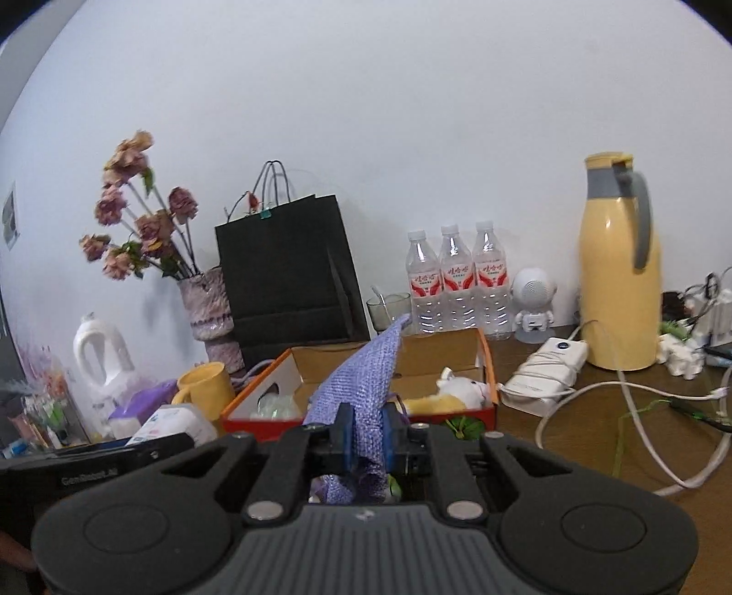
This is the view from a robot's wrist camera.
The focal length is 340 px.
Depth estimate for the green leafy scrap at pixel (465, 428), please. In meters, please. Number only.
0.318
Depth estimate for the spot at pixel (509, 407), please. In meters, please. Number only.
0.409
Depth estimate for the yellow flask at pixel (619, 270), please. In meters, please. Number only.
0.365
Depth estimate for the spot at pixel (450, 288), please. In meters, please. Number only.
0.603
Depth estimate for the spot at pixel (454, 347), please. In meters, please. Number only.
0.527
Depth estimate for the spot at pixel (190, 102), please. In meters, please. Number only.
0.637
